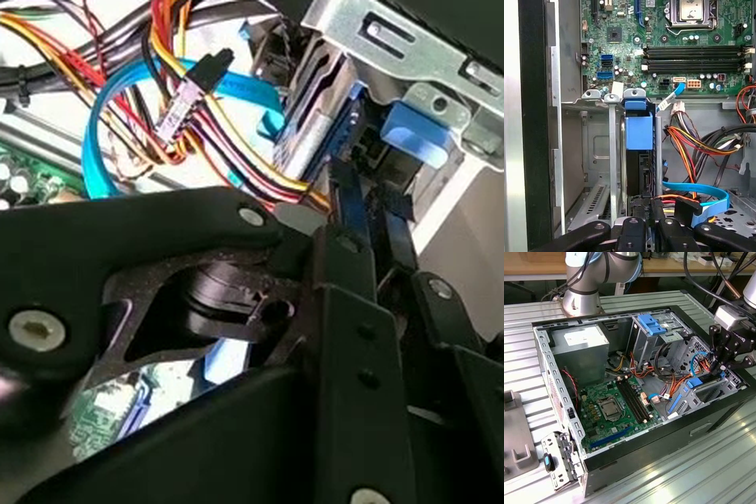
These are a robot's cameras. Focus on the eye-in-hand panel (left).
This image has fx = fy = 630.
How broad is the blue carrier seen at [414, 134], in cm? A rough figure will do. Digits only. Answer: 1
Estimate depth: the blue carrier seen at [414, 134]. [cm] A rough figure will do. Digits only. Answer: 15
